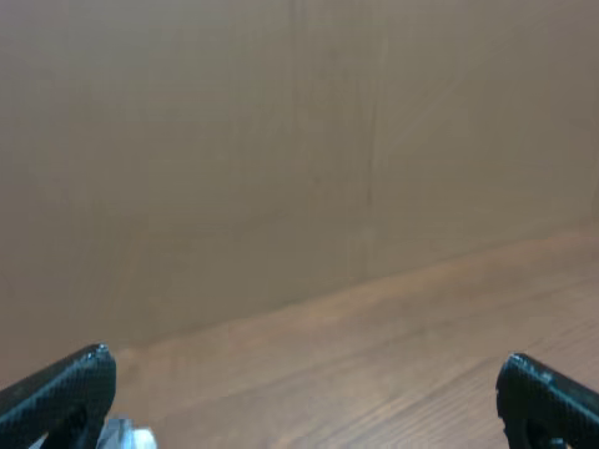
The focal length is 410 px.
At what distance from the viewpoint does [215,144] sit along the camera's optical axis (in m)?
0.564

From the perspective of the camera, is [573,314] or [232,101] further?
[573,314]

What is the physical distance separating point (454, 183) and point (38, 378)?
0.768 meters

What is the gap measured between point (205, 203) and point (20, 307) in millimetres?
293

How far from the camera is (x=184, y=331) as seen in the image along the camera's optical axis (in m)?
0.684

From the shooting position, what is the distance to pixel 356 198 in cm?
69.0

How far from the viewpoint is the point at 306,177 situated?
0.638m

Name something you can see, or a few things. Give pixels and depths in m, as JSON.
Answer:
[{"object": "plain brown wall", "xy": [282, 149], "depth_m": 0.604}]

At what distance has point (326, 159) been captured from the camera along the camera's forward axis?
2.090ft

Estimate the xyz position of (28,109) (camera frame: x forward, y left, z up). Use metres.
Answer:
(0.469, 0.311, 0.133)

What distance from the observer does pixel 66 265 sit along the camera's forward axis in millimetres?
567

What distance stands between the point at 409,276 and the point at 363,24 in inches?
18.32

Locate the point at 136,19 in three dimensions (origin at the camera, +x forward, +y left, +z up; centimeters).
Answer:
(46.5, 18.6, 23.5)

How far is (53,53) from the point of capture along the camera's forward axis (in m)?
0.452

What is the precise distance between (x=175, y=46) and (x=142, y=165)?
0.157 meters

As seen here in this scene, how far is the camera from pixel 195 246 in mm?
623

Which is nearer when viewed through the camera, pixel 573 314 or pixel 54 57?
pixel 54 57
